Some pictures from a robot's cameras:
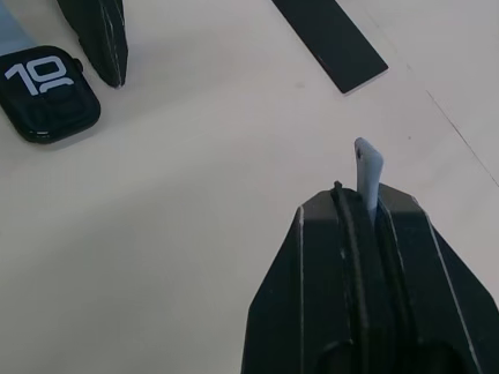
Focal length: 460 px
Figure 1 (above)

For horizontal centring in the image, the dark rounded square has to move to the right.
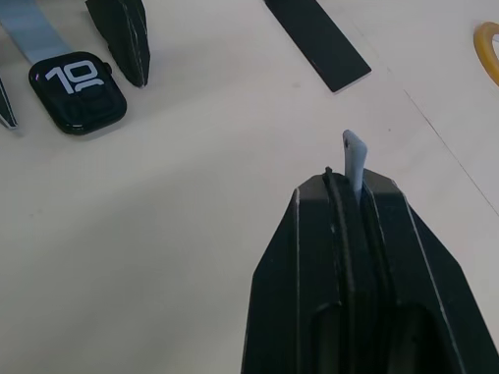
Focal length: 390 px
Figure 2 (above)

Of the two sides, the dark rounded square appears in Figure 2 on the left.
